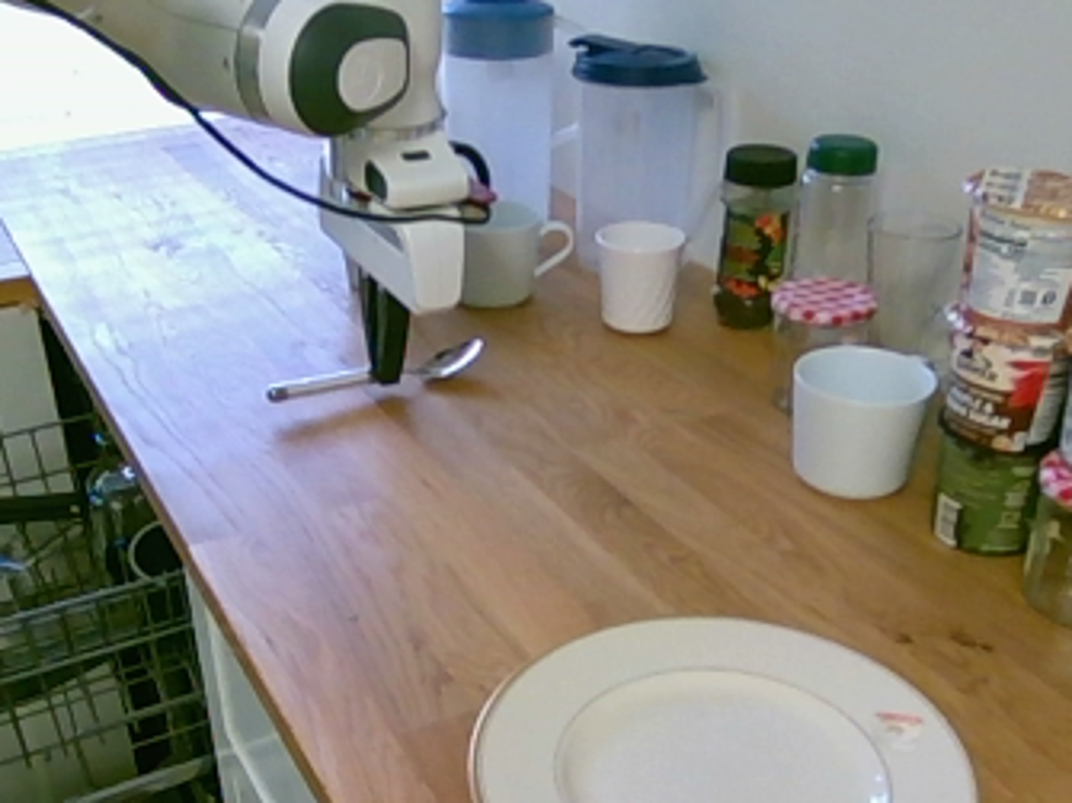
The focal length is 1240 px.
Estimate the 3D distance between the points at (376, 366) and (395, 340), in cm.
3.9
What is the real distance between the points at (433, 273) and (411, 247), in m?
0.026
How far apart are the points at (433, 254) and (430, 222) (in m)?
0.023
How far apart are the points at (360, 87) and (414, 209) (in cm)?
10.2
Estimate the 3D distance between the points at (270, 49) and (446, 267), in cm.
19.4
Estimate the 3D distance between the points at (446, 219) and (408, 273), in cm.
4.8
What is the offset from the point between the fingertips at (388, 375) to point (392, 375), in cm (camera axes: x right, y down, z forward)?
0.4, 0.2, -1.2
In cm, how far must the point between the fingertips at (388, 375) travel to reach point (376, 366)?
1.4
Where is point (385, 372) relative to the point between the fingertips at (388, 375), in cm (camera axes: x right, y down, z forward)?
-0.1, 0.0, -1.7
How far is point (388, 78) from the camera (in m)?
0.831
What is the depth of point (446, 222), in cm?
89.8
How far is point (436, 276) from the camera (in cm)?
90.8
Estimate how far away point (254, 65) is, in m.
0.797
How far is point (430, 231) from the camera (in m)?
0.893
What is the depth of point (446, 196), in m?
0.891
